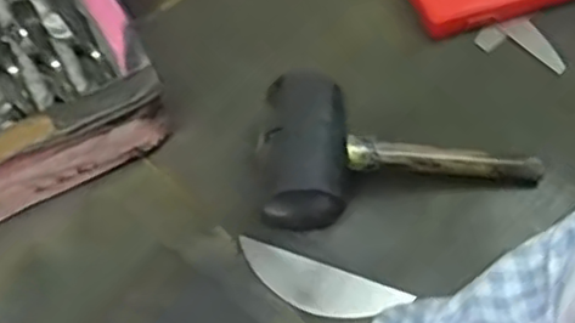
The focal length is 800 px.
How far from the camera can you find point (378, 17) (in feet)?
2.563

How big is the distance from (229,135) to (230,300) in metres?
0.143

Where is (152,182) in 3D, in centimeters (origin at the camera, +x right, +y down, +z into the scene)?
(-11.4, 1.7, 69.0)

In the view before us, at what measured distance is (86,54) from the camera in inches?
28.47

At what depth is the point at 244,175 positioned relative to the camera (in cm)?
67.6

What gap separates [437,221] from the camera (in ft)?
2.230

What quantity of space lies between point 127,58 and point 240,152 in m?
0.121

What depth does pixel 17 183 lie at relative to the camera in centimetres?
63.8

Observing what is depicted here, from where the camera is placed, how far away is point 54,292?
2.103 feet

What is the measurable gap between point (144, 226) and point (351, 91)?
232 millimetres

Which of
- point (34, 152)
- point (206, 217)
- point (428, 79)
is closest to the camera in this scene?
point (34, 152)

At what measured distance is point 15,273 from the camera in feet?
2.138

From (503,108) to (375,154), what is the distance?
0.506 feet

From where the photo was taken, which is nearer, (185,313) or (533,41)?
(185,313)

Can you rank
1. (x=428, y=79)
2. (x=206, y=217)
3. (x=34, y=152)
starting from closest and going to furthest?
(x=34, y=152)
(x=206, y=217)
(x=428, y=79)

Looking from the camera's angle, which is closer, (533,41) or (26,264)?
(26,264)

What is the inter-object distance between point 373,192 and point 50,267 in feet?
0.875

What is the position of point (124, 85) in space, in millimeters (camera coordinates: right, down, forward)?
(-128, -60, 636)

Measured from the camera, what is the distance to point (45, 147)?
610mm

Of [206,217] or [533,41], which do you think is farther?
[533,41]

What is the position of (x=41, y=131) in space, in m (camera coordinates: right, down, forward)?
(-0.182, -0.023, 0.608)

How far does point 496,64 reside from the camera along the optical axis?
2.477 feet

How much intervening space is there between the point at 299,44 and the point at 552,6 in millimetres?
255
